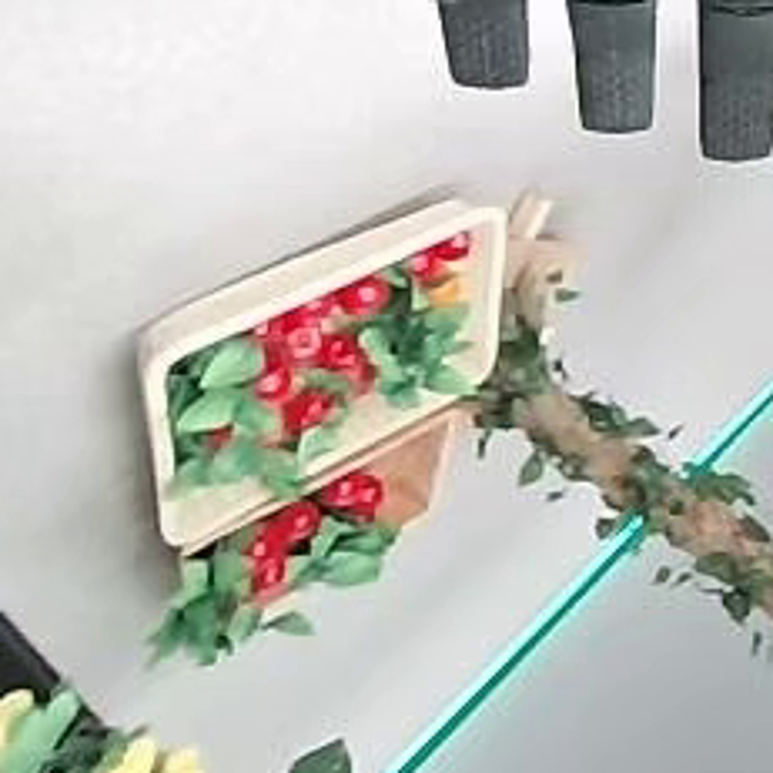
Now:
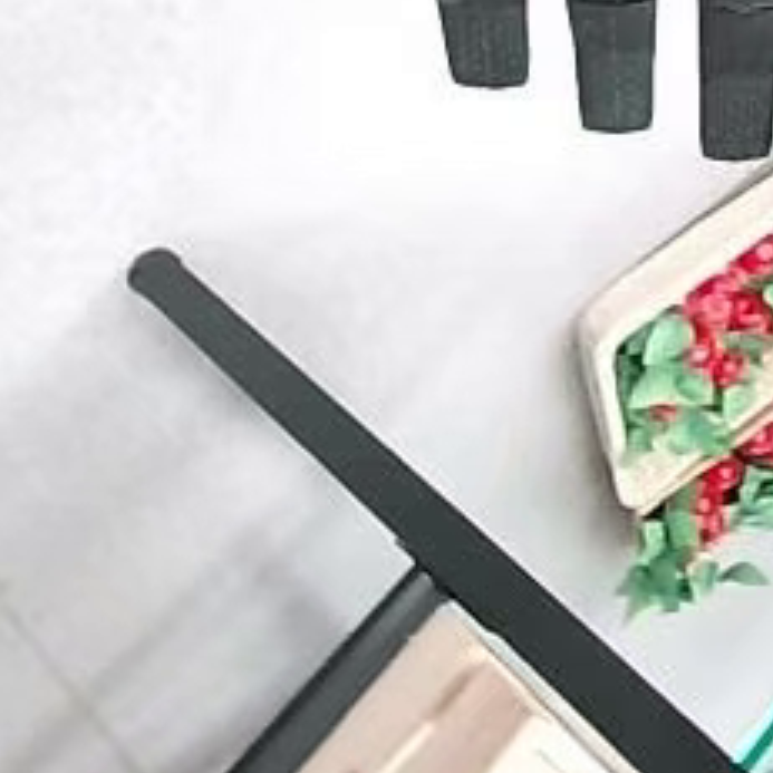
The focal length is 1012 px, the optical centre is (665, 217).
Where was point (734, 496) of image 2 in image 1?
[304, 548]
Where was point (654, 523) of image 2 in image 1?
[198, 564]
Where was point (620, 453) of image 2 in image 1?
[168, 483]
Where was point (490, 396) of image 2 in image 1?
[15, 398]
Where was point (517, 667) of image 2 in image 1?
out of view
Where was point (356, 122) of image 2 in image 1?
out of view
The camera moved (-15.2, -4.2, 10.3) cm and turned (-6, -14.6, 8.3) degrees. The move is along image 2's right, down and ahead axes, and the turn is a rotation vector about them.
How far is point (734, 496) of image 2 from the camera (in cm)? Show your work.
Same point in image 1: (304, 548)
Lens distortion: small
With the camera's turn undone = (304, 548) rotated by (6, 14.6, -8.3) degrees = (621, 448)
Disparity in x = 621 - 734 = -113 px
Pixels from centre = 621 - 665 = -44 px
Depth = (focal length · move right - pixels from centre · move ahead) / disparity = (1012 · (-15.2) - (-44) · 10.3) / (-113) = (-15382.4 - (-453.2)) / (-113) = -14929.2 / (-113) = 132.1 cm
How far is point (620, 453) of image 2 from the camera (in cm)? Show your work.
Same point in image 1: (168, 483)
Lens distortion: small
With the camera's turn undone = (168, 483) rotated by (6, 14.6, -8.3) degrees = (496, 400)
Disparity in x = 496 - 620 = -124 px
Pixels from centre = 496 - 665 = -169 px
Depth = (focal length · move right - pixels from centre · move ahead) / disparity = (1012 · (-15.2) - (-169) · 10.3) / (-124) = (-15382.4 - (-1740.7)) / (-124) = -13641.7 / (-124) = 110.0 cm
